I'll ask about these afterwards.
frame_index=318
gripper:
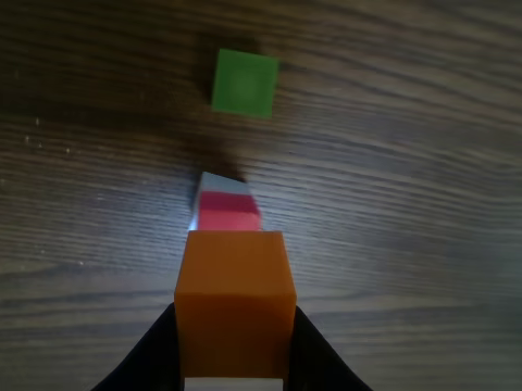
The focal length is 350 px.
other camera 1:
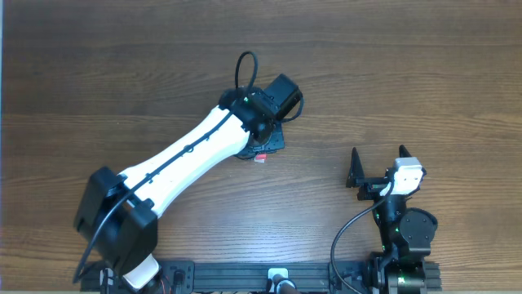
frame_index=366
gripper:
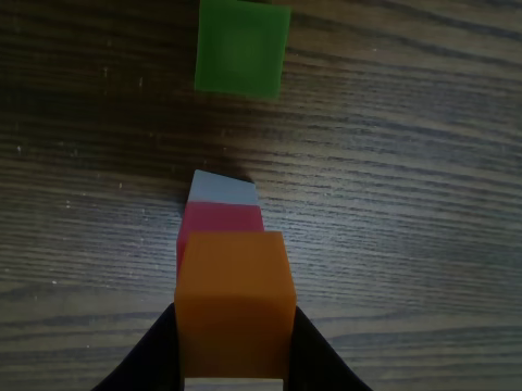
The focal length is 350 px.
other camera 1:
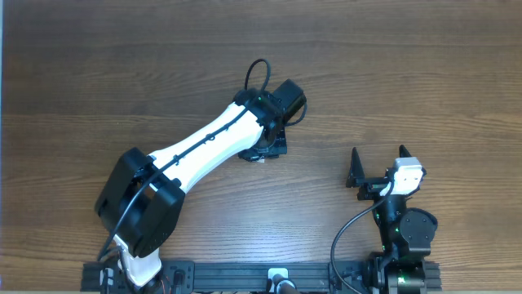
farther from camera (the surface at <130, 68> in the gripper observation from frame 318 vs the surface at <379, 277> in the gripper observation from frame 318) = The surface at <379, 277> in the gripper observation from frame 318.
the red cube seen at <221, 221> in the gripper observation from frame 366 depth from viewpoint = 109 mm.
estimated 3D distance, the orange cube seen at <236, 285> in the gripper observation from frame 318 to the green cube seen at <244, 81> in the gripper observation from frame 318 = 100 mm.
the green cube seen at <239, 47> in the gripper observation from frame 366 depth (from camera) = 102 mm.
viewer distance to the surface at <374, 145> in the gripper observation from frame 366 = 146 mm.
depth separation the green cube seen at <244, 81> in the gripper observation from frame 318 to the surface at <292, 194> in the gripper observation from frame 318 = 47 mm.
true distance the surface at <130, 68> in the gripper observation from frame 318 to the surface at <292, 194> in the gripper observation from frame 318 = 106 mm.
